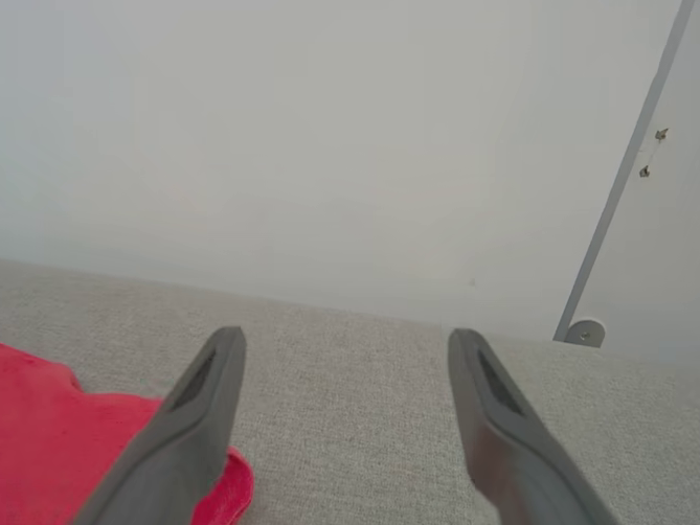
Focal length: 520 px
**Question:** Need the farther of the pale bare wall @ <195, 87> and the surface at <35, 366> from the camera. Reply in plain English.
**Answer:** Of the pale bare wall @ <195, 87> and the surface at <35, 366>, the one farther from the camera is the pale bare wall @ <195, 87>.

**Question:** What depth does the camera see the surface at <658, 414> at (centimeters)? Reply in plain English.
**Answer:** Measured from the camera, the surface at <658, 414> is 31.3 cm away.

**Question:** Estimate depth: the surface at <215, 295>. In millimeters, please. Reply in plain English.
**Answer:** The distance between the lens and the surface at <215, 295> is 363 mm.

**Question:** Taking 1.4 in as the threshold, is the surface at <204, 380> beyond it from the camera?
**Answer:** Yes.

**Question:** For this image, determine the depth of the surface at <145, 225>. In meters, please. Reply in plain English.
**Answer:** In this image, the depth of the surface at <145, 225> is roughly 0.541 m.

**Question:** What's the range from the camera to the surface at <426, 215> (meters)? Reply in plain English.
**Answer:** Looking through the camera, the surface at <426, 215> is about 0.517 m away.

